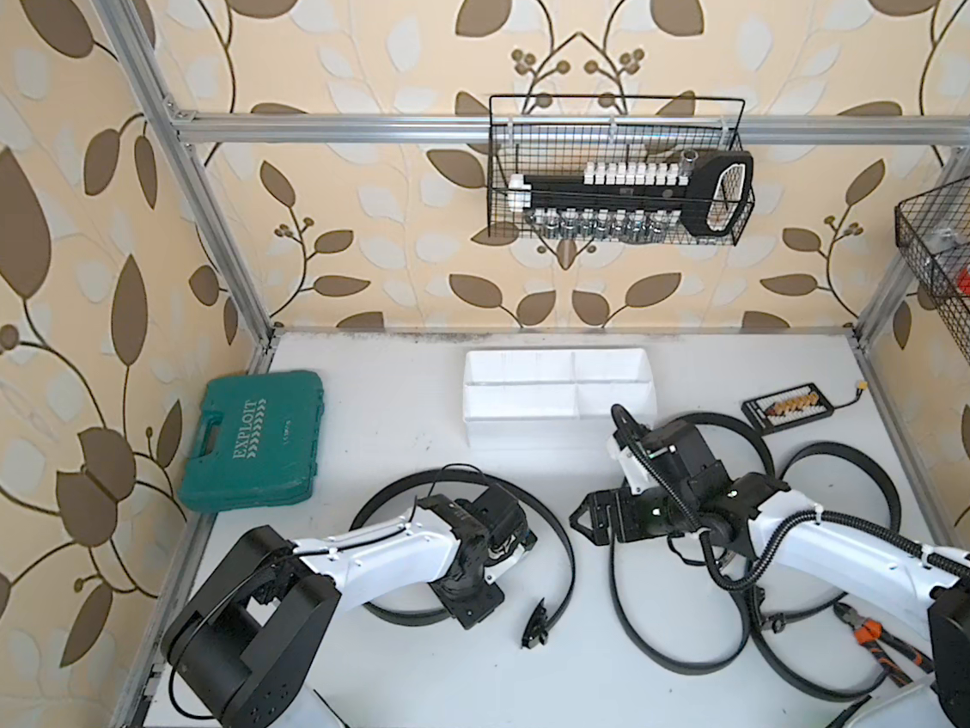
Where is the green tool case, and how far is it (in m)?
(259, 437), 1.009 m
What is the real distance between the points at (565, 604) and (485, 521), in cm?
22.6
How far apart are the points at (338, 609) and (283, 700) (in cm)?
8.0
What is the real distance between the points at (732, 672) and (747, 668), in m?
0.02
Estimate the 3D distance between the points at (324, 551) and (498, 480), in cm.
49.7
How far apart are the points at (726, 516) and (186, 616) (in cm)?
48.3
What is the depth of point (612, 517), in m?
0.78
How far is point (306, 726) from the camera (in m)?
0.58
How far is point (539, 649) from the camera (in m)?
0.86
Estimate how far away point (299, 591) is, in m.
0.46
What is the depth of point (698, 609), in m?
0.89
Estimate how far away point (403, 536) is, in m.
0.59
